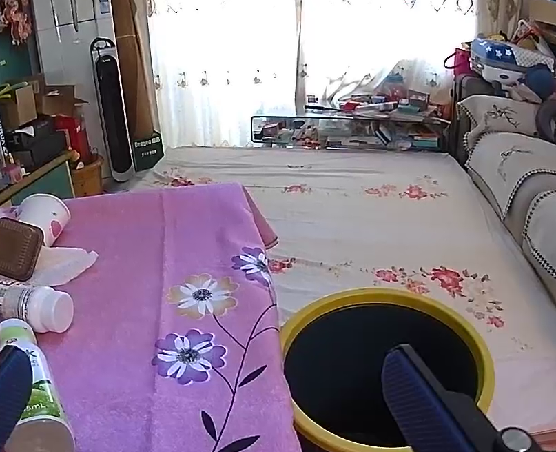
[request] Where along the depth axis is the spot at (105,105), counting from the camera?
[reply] 2.34 m
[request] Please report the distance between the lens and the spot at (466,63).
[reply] 2.37 m
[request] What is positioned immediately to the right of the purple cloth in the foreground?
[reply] A round, dark container with a yellow rim is next to the purple cloth.
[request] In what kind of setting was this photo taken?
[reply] The photo was taken in a cluttered, furnished room inside a home.
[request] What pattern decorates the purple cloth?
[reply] Large flowers with stems and leaves
